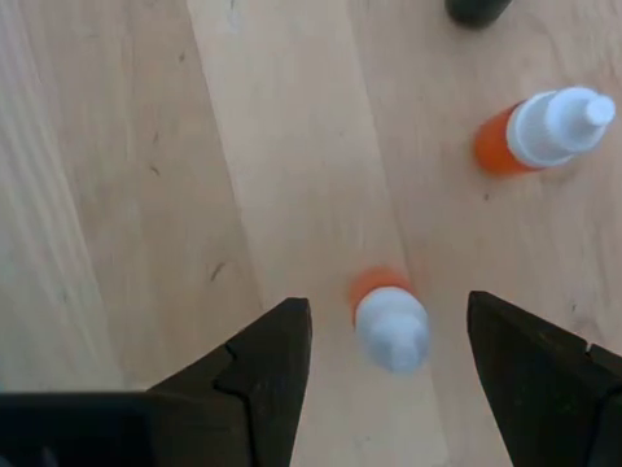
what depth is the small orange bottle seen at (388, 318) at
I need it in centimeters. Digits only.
8.9
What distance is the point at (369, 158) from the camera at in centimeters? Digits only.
12.6
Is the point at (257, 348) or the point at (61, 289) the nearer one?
point at (257, 348)
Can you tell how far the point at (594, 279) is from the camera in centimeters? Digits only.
12.2
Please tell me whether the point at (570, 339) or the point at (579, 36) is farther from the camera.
point at (579, 36)
